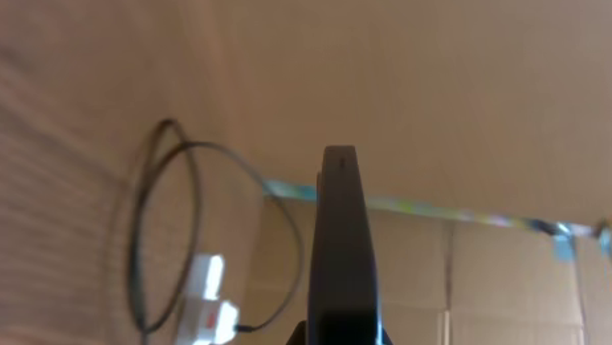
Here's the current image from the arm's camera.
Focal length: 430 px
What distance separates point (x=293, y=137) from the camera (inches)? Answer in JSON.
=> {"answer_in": 30.6}
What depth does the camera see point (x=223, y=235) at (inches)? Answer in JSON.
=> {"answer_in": 26.8}
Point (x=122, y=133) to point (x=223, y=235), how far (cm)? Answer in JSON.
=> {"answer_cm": 36.5}
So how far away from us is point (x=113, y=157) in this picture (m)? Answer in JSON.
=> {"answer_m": 0.328}
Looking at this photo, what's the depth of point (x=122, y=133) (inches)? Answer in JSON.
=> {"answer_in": 13.4}
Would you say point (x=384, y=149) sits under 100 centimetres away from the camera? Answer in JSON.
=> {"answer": true}
